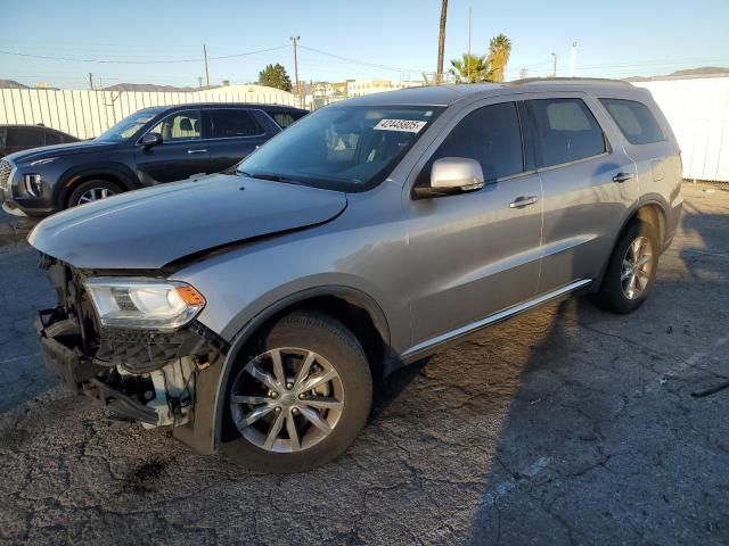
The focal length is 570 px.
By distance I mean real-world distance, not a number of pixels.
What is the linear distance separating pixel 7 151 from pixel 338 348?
1260 centimetres

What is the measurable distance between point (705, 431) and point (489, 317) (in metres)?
1.31

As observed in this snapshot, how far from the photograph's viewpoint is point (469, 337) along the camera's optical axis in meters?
3.49

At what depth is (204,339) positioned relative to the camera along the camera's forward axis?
7.59ft

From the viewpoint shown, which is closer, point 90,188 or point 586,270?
point 586,270

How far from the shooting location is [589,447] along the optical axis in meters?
2.97

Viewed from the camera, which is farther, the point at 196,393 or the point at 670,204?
the point at 670,204

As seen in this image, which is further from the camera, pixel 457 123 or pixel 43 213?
pixel 43 213

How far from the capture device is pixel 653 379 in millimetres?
3740

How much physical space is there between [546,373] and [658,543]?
1.58 meters

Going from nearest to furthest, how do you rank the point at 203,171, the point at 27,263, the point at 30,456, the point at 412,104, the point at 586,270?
the point at 30,456, the point at 412,104, the point at 586,270, the point at 27,263, the point at 203,171

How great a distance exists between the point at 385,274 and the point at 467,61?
2783 centimetres

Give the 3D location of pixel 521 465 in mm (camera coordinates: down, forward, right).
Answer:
(961, 2828, 779)

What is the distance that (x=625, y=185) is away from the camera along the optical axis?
14.3 ft

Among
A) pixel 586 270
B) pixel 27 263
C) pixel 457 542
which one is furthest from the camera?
pixel 27 263

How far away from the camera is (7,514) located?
8.30 ft

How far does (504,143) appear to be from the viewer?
3621mm

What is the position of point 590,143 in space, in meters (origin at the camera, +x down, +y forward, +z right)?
(-0.96, 4.21, 1.68)

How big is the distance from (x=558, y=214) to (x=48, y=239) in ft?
9.90

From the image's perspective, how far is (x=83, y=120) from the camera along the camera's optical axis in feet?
71.9

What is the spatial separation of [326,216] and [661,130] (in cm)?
365

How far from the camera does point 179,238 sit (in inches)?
95.5

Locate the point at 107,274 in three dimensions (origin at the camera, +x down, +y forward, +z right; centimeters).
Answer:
(1, 241, -109)
